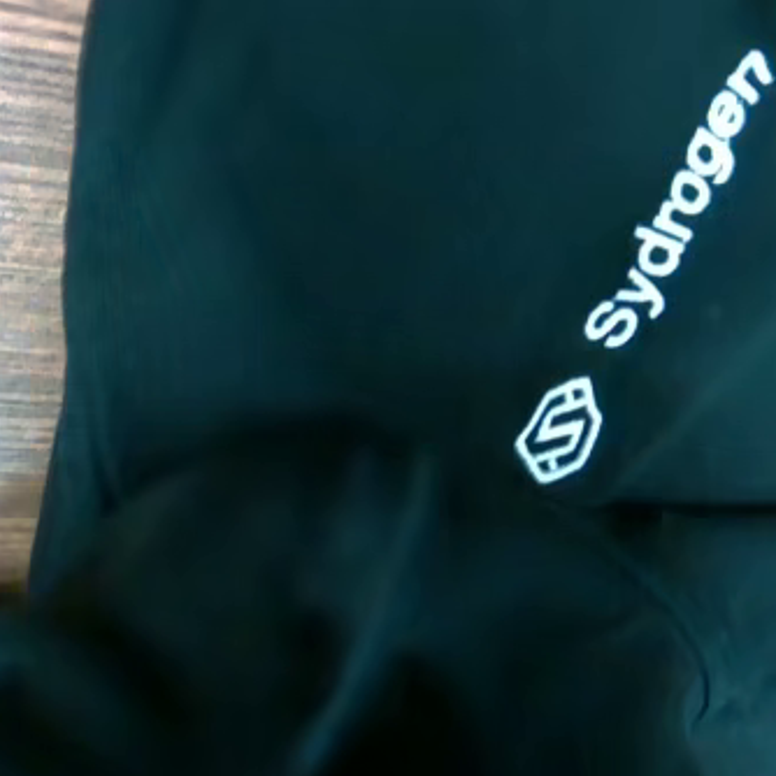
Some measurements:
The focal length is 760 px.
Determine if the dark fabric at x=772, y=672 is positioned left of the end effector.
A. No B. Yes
A
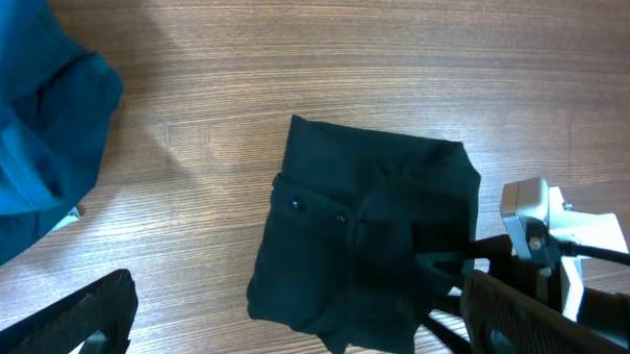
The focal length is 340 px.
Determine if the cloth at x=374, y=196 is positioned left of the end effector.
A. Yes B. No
B
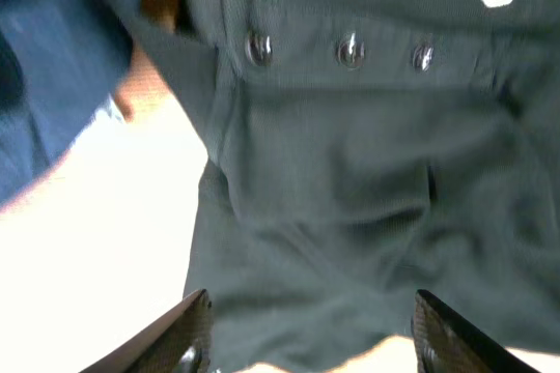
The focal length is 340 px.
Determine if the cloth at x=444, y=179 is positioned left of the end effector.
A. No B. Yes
A
